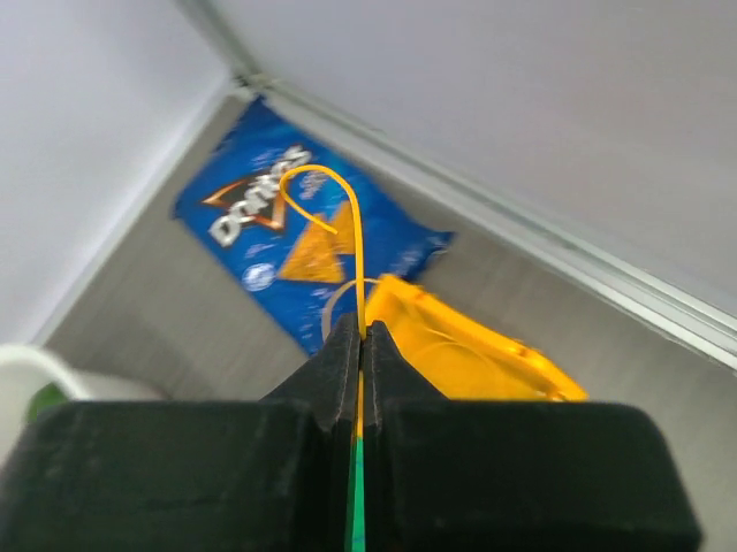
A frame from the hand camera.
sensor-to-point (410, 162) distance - 526 mm
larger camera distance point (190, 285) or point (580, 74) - point (190, 285)
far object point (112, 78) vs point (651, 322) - point (112, 78)
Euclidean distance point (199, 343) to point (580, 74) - 430 mm
